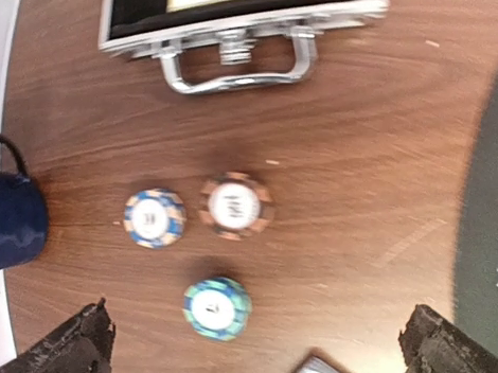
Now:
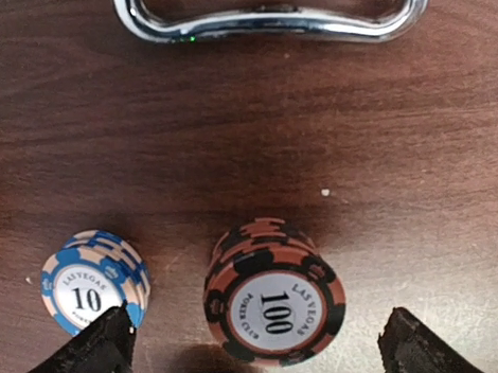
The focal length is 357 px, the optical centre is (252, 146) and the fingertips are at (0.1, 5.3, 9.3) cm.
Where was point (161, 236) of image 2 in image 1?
[191, 189]
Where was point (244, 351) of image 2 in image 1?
[221, 229]
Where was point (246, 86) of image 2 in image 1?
[232, 112]
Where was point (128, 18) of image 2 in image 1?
[174, 84]
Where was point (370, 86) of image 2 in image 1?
[293, 106]
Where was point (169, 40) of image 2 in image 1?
[193, 93]
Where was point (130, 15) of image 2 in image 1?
[175, 82]
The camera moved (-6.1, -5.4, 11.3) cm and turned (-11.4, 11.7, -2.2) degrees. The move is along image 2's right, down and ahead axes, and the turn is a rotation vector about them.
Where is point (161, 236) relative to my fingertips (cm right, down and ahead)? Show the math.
In image 1: (191, 189)
Lens distortion: small
With the camera's turn undone = (191, 189) rotated by (11.4, -11.7, 2.2) degrees = (112, 114)
Shift in y = 114 - 236 = -122 px
Pixels from centre = 114 - 146 = -32 px
Depth = (focal length · move down - pixels from centre · move ahead) / shift = (357 · (-5.4) - (-32) · 11.3) / (-122) = (-1927.8 - (-361.6)) / (-122) = -1566.2 / (-122) = 12.8 cm
Right of the camera ≈ -3.4 cm
Down from the camera ≈ 3.4 cm
Offset = (right, down, depth) - fingertips = (-3.4, 3.4, 12.8) - (0.1, 5.3, 9.3) = (-3.5, -1.9, 3.5) cm
Would closing now pinch that exact spot? no
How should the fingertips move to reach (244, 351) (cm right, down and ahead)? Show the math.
In image 1: (221, 229)
Lens distortion: too large to triangulate
Depth by eye ≈ 9.1 cm
Right of the camera ≈ -0.2 cm
Down from the camera ≈ 5.9 cm
Offset = (right, down, depth) - fingertips = (-0.2, 5.9, 9.1) - (0.1, 5.3, 9.3) = (-0.3, 0.6, -0.2) cm
Would closing now pinch that exact spot? yes
